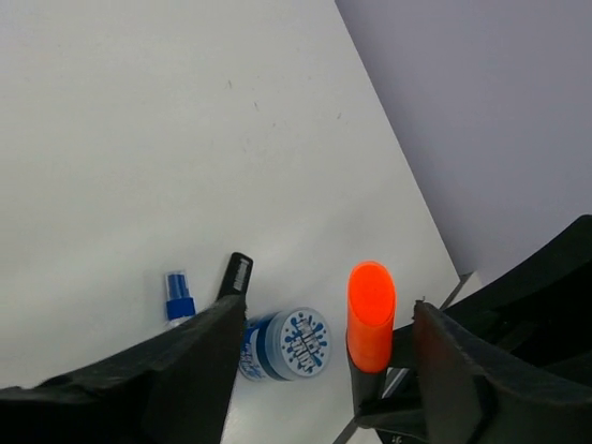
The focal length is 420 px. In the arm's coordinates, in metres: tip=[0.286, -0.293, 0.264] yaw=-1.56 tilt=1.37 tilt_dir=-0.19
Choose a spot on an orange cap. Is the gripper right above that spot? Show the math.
Orange cap: pixel (370, 283)
Where the gripper would land: (325, 308)
Error right in the picture ~ 0.000 m
Error up in the picture ~ 0.004 m
Picture right, in the arm's axes = (cos(yaw), sin(yaw)) = (cos(-1.56), sin(-1.56)) = (0.011, -1.000)
Picture up, in the arm's axes = (-sin(yaw), cos(yaw)) = (1.000, 0.011)
Move = error right * picture right + error up * picture up = 0.000 * (0.011, -1.000) + 0.004 * (1.000, 0.011) = (0.004, 0.000) m
Goal = tip + move = (0.286, -0.293) + (0.004, 0.000) = (0.290, -0.293) m
Length of the move = sqrt(0.004**2 + 0.000**2) = 0.004 m
Lined up (within 0.02 m)? 0.004 < 0.02, so yes
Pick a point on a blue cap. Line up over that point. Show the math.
Blue cap: pixel (179, 300)
Where the gripper would land: (325, 308)
Error right in the picture ~ 0.044 m, after correcting for the viewing angle (in raw pixels, the point is left of the landing spot)
Error up in the picture ~ 0.062 m
Picture right, in the arm's axes = (cos(yaw), sin(yaw)) = (cos(-1.56), sin(-1.56)) = (0.011, -1.000)
Picture up, in the arm's axes = (-sin(yaw), cos(yaw)) = (1.000, 0.011)
Move = error right * picture right + error up * picture up = 0.044 * (0.011, -1.000) + 0.062 * (1.000, 0.011) = (0.062, -0.043) m
Goal = tip + move = (0.286, -0.293) + (0.062, -0.043) = (0.348, -0.336) m
Length of the move = sqrt(0.062**2 + (-0.043)**2) = 0.075 m
Lined up before moving (within 0.02 m)? 0.075 >= 0.02, so no
